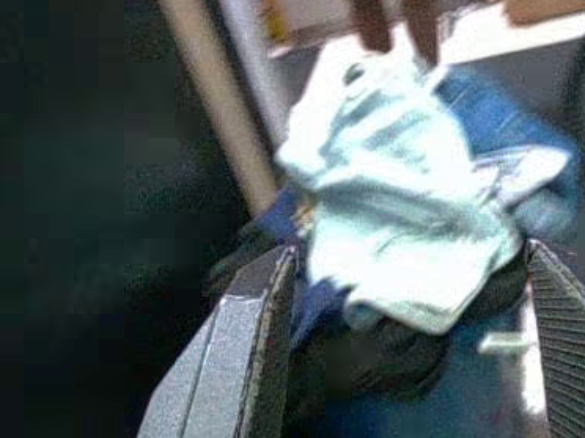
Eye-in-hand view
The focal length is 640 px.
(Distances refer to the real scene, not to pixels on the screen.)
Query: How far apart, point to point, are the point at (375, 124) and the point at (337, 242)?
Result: 12.4 cm
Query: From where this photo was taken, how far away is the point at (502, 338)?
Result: 51.7 cm
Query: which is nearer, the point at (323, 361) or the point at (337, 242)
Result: the point at (323, 361)
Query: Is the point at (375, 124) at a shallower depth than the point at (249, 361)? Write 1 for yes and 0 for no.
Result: 0
